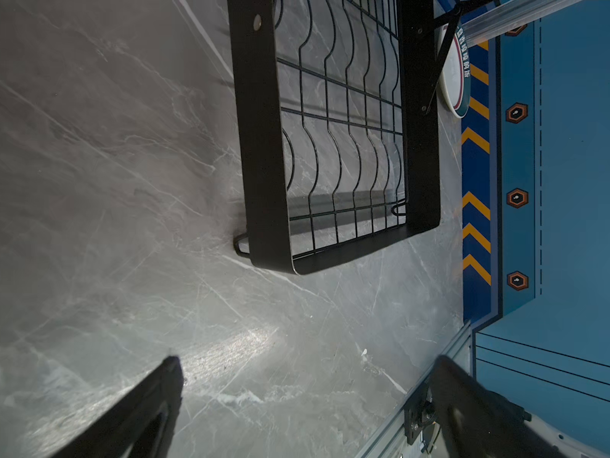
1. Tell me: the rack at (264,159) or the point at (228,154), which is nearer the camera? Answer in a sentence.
Of the two, the rack at (264,159) and the point at (228,154), the one nearest the camera is the rack at (264,159).
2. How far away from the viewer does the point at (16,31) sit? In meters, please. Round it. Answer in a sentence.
From the lens, the point at (16,31) is about 0.13 m away.
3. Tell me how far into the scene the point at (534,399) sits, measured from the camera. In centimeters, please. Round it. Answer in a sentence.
From the lens, the point at (534,399) is about 64 cm away.
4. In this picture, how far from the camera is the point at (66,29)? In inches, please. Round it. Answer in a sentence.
Measured from the camera, the point at (66,29) is 6 in away.
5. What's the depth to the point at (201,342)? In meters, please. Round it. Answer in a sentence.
The point at (201,342) lies at roughly 0.20 m from the camera.
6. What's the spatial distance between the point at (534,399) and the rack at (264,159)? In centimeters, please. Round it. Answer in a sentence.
In the real scene, the point at (534,399) and the rack at (264,159) are separated by 88 cm, point to point.
